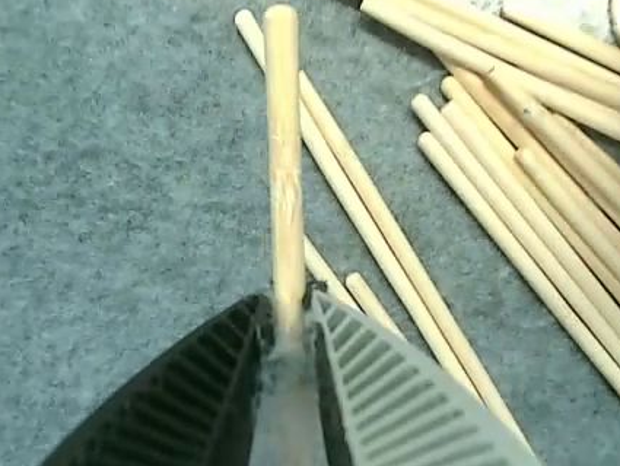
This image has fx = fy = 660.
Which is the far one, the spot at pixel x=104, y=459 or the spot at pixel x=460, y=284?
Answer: The spot at pixel x=460, y=284
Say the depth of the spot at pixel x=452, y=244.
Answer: About 21.1 cm
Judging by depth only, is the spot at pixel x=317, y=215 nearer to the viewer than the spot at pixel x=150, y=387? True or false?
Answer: False
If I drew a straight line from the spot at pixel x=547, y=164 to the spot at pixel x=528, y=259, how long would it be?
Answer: About 3.0 cm
